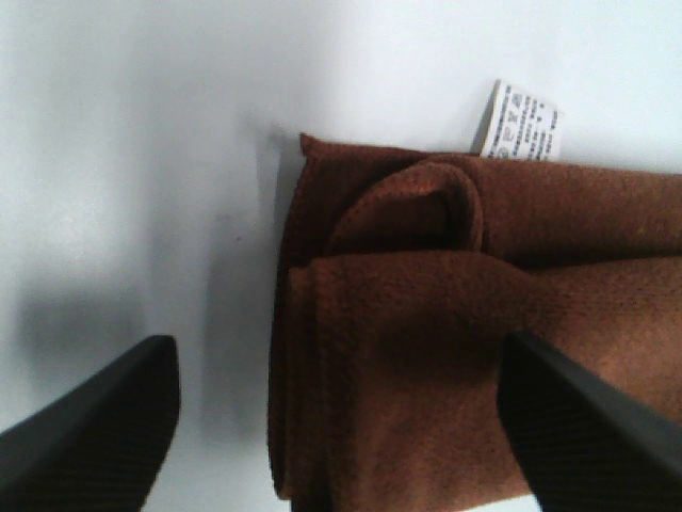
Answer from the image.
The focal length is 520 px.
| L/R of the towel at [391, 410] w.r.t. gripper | Right. |
